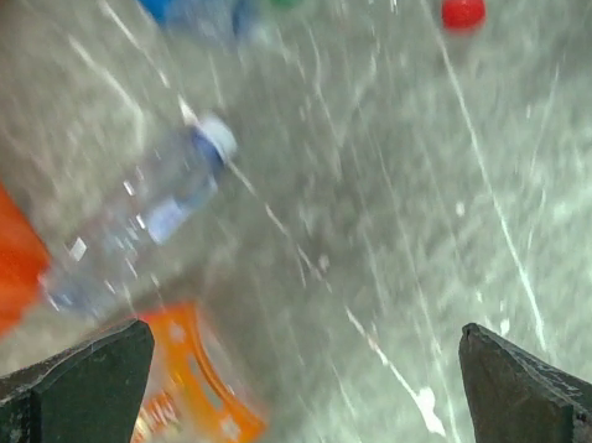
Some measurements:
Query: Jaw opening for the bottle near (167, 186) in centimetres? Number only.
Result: 5.2
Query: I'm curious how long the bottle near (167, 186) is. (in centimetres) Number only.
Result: 17.4
